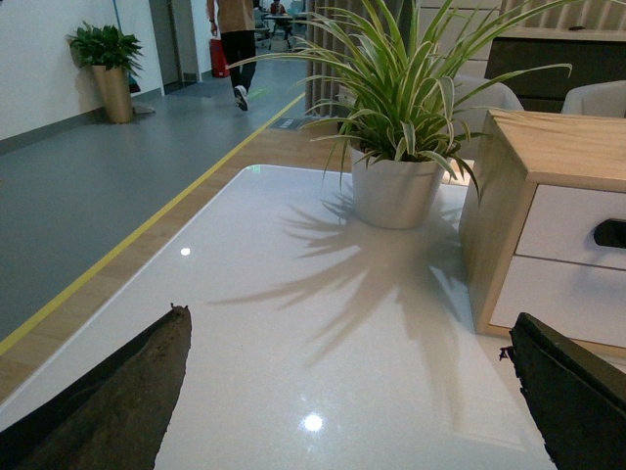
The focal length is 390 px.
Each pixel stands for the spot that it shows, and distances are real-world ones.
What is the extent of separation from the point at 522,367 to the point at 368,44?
0.61 meters

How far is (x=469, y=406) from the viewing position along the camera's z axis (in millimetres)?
390

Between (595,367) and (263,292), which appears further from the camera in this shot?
(263,292)

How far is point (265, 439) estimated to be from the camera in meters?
0.36

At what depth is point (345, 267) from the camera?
1.966 feet

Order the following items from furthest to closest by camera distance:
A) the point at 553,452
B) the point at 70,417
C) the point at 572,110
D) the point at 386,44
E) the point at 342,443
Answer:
the point at 572,110 > the point at 386,44 > the point at 342,443 > the point at 553,452 > the point at 70,417

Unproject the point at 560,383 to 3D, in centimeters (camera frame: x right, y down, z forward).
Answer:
(5.2, 3.0, 8.2)

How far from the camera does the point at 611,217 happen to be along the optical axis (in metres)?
0.37

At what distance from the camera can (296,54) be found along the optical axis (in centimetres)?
60.5

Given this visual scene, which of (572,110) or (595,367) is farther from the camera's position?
(572,110)

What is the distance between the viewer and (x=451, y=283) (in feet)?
1.86

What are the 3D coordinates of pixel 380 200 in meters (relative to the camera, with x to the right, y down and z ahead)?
(0.115, -0.069, 0.666)

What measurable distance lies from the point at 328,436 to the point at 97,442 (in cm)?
33.5

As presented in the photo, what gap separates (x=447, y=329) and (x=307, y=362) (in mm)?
182

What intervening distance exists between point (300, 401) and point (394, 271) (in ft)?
0.88

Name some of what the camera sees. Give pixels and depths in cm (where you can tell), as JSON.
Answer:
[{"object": "person", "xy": [235, 39]}, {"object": "cabinet", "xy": [509, 196], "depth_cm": 41.4}]

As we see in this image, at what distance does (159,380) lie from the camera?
0.272ft

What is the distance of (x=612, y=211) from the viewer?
1.200 ft
